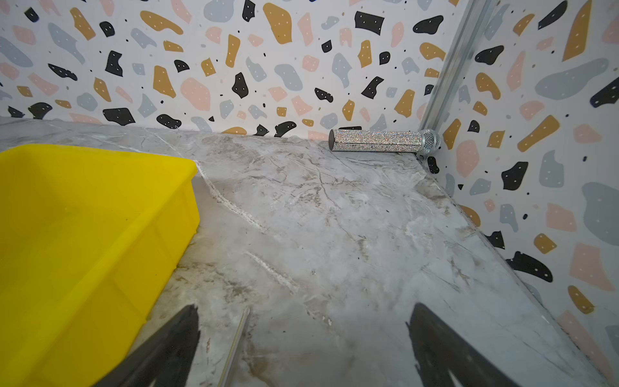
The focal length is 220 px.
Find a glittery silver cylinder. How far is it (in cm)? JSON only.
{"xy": [351, 140], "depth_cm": 41.2}
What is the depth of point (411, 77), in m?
0.44
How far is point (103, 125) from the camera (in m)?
0.42
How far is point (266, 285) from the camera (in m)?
0.21
